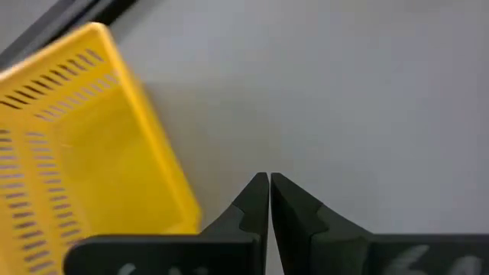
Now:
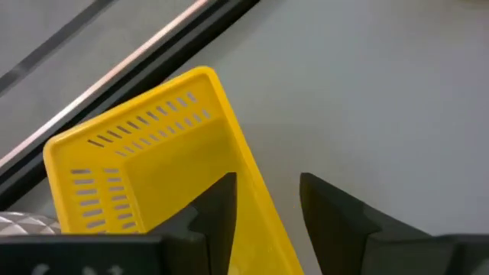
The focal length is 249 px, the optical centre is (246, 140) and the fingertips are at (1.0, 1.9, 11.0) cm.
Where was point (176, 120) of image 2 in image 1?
[81, 85]
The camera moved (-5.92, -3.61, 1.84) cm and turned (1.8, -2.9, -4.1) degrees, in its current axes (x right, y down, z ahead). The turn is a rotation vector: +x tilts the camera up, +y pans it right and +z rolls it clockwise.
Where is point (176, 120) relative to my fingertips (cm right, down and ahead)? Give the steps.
In image 1: (81, 85)
Lens distortion: small
Without the rotation = (81, 85) rotated by (-1.8, 2.9, 4.1) degrees = (103, 84)
Parallax in x = 103 - 176 = -73 px
Pixels from centre = 103 - 246 = -143 px
Depth = (focal length * move right - pixels from centre * move ahead) / parallax = (249 * (-5.92) - (-143) * 1.84) / (-73) = (-1474.08 - (-263.12)) / (-73) = -1210.96 / (-73) = 16.6 cm
Right of the camera = (x - centre x) * depth / focal length = (176 - 246) * 16.6 / 249 = -4.7 cm
Down from the camera = (y - centre y) * depth / focal length = (120 - 140) * 16.6 / 249 = -1.3 cm
From the fingertips = (right, down, depth) - fingertips = (-4.7, -1.3, 16.6) - (1.0, 1.9, 11.0) = (-5.7, -3.2, 5.6) cm
Between the fingers? no
